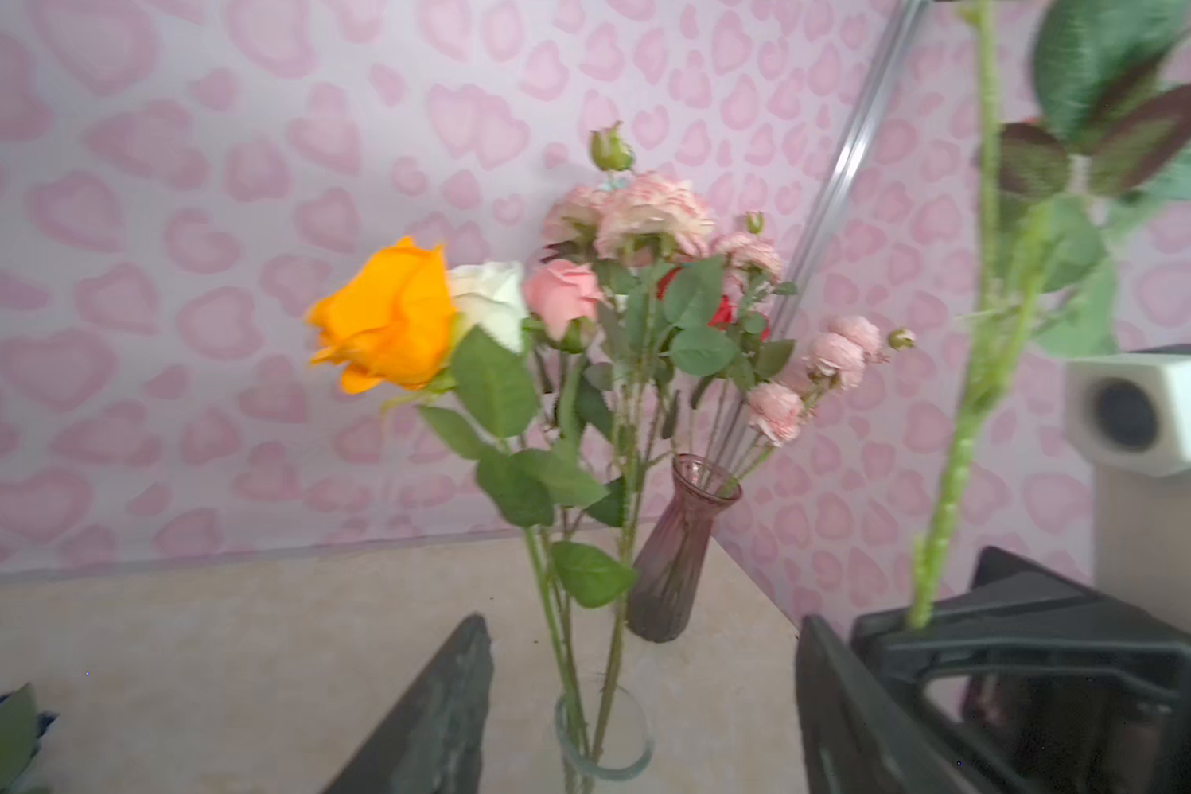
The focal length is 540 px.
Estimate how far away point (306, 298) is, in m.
0.563
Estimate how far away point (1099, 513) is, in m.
0.180
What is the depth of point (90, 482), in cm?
51.3
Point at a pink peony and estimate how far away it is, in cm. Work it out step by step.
Pixel: (560, 288)
Edges: (545, 265), (579, 317)
Size in the image = √((579 - 545)² + (317 - 265)²) = 62 px
Real size ≈ 4.2 cm
Distance = focal length × real size / size in the image = 540 × 4.2 / 62 = 36.6 cm
